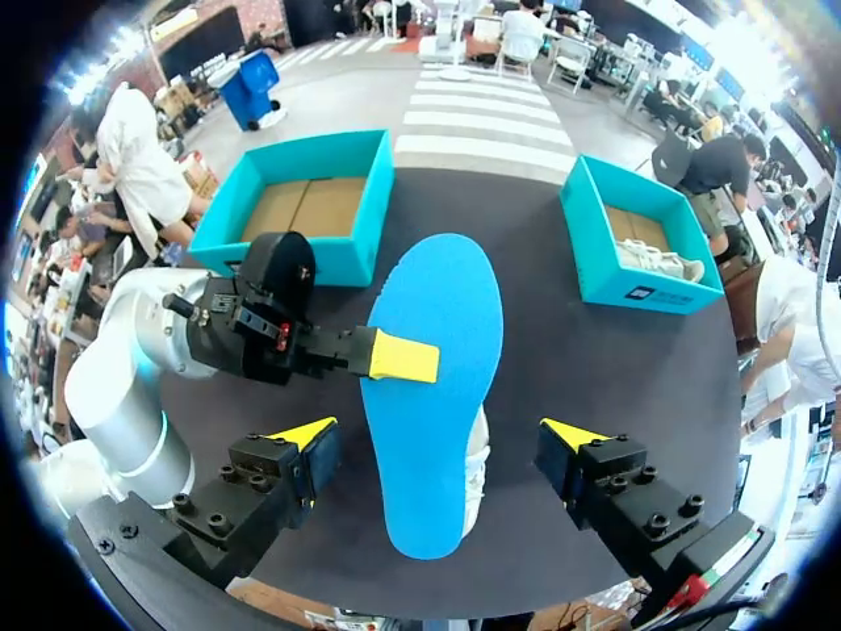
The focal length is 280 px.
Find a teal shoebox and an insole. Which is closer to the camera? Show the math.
Teal shoebox: at (322, 187), depth ~ 56.2 cm
Insole: at (439, 301), depth ~ 18.1 cm
Comparison: 18.1 < 56.2
Closer: insole
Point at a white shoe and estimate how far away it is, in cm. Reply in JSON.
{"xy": [635, 255], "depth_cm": 45.2}
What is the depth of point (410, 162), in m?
1.672
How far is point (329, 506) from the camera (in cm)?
36.3
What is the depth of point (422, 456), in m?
0.162
